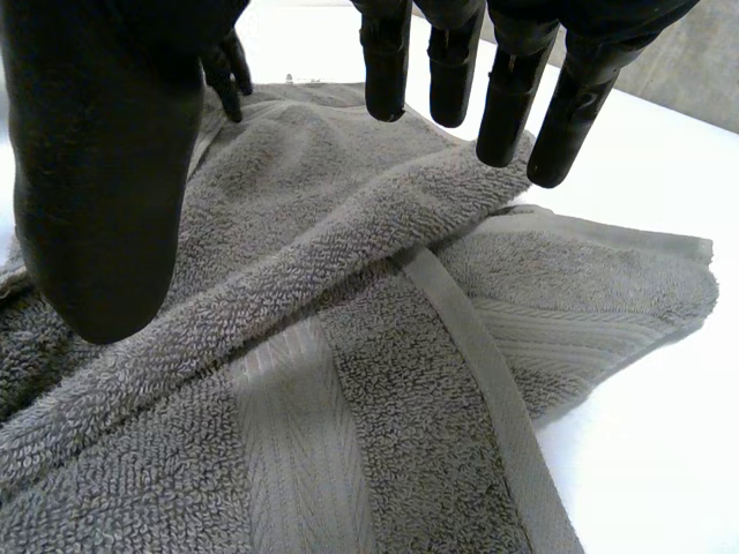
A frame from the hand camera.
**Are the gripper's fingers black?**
Yes, the fingers in view are black.

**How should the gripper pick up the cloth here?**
Pinch a raised fold or edge, then lift slowly.

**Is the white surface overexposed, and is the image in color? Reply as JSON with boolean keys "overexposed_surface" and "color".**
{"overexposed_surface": true, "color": true}

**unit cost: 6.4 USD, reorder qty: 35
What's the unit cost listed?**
The unit cost is 6.4 USD.

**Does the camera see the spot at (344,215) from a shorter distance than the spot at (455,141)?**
yes

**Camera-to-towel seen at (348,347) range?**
18.5cm

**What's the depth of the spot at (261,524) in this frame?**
13.9cm

